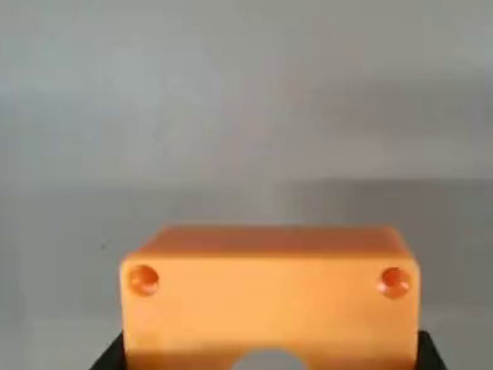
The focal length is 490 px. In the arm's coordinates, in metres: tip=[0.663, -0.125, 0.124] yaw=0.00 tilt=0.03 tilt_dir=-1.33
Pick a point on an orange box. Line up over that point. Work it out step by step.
Orange box: pixel (211, 295)
Spot straight below the gripper: (292, 238)
Offset right in the picture: about -0.014 m
Offset up in the picture: about 0.027 m, after correcting for the viewing angle (in raw pixels, the point is below the landing spot)
Picture right, in the arm's axes = (cos(yaw), sin(yaw)) = (cos(0.00), sin(0.00)) = (1.000, 0.000)
Picture up, in the arm's axes = (-sin(yaw), cos(yaw)) = (0.000, 1.000)
Move = offset right * picture right + offset up * picture up = -0.014 * (1.000, 0.000) + 0.027 * (0.000, 1.000) = (-0.014, 0.027) m
Target = tip + move = (0.663, -0.125) + (-0.014, 0.027) = (0.649, -0.098) m
Distance to move = sqrt((-0.014)^2 + 0.027^2) = 0.030 m
Lined up to begin with (within 0.02 m)? 0.030 >= 0.02, so no
